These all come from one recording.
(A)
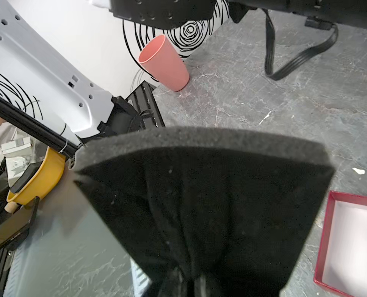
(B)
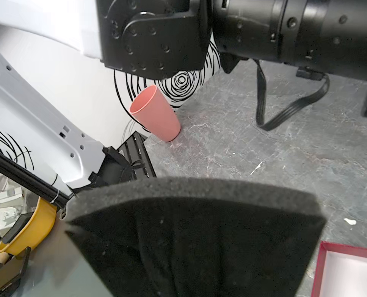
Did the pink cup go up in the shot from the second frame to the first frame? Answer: yes
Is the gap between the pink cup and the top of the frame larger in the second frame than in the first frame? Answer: yes
